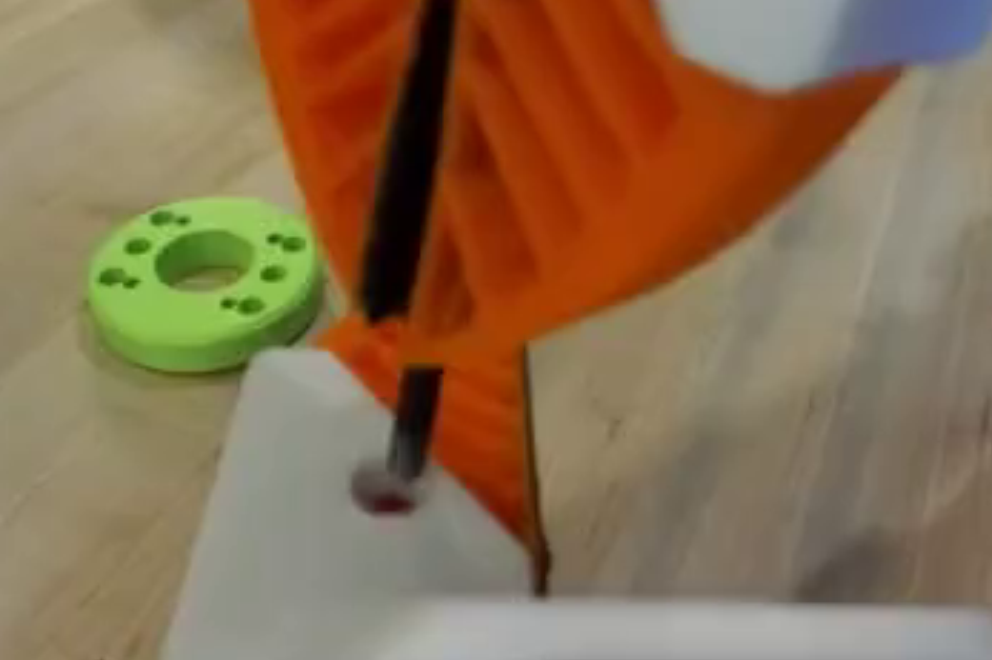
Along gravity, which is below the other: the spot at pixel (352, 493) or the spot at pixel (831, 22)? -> spot at pixel (352, 493)
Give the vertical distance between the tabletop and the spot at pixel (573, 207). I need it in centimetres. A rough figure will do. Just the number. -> 23
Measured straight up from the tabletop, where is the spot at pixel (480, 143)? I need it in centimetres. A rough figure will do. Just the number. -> 23
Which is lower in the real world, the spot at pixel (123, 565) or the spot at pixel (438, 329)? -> spot at pixel (123, 565)
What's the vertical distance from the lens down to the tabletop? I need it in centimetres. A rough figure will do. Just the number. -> 28
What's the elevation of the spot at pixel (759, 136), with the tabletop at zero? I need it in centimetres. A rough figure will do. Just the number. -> 24
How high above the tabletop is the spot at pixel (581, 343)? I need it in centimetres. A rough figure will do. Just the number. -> 0
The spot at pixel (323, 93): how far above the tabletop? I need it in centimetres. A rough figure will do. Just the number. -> 23
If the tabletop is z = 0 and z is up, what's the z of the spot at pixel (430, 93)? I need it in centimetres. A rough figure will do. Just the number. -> 23
